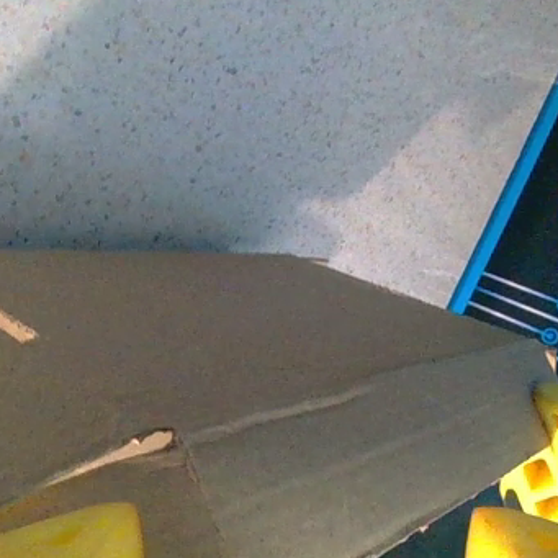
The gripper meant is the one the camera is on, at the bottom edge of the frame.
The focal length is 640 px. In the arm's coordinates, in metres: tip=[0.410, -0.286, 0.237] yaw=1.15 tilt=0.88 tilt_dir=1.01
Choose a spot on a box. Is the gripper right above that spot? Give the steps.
Box: pixel (99, 405)
Spot straight below the gripper: (133, 416)
Error right in the image ~ 0.002 m
Error up in the image ~ -0.008 m
Image right, in the arm's axes = (cos(yaw), sin(yaw)) = (cos(1.15), sin(1.15)) = (0.408, 0.913)
Image up, in the arm's axes = (-sin(yaw), cos(yaw)) = (-0.913, 0.408)
Move = error right * image right + error up * image up = 0.002 * (0.408, 0.913) + (-0.008) * (-0.913, 0.408) = (0.008, -0.001) m
Target = tip + move = (0.410, -0.286) + (0.008, -0.001) = (0.418, -0.287) m
Length of the move = sqrt(0.008**2 + (-0.001)**2) = 0.008 m
Lined up (within 0.02 m)? 0.008 < 0.02, so yes
